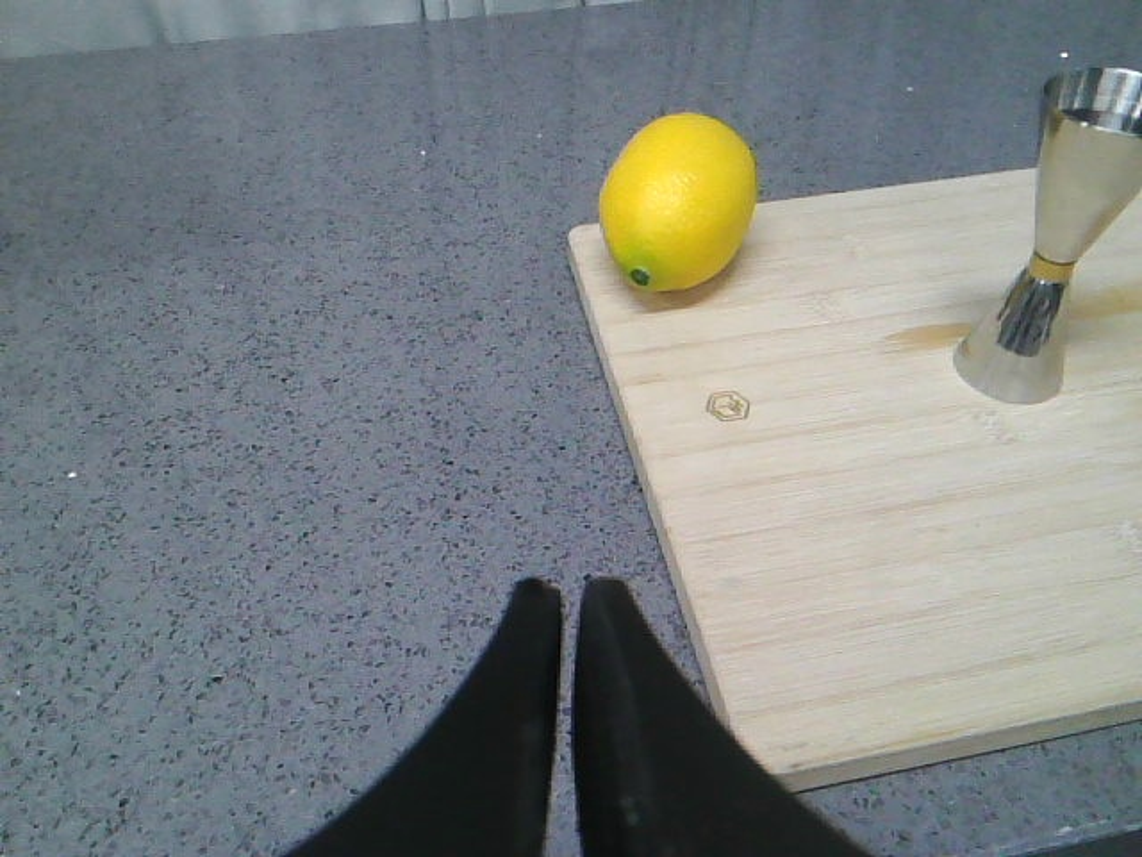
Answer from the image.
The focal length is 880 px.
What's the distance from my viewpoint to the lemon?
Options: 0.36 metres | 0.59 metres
0.36 metres

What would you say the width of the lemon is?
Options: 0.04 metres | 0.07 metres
0.07 metres

